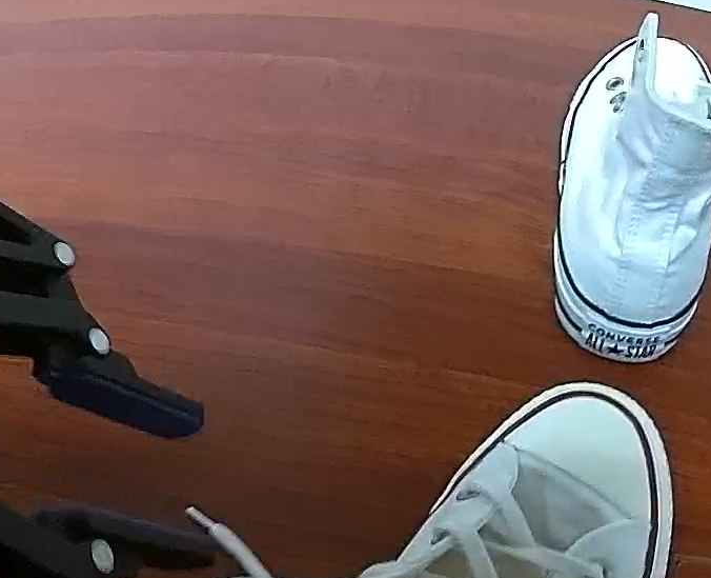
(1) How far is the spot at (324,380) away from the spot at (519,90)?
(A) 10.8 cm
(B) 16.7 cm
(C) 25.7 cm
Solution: C
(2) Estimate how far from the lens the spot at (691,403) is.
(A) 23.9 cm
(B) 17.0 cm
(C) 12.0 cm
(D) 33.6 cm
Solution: D
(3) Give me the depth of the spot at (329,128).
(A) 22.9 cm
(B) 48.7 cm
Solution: B
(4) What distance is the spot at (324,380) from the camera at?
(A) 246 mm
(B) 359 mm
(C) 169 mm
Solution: B
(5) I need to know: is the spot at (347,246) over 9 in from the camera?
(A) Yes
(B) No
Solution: A
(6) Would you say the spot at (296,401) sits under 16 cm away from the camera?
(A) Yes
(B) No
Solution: B
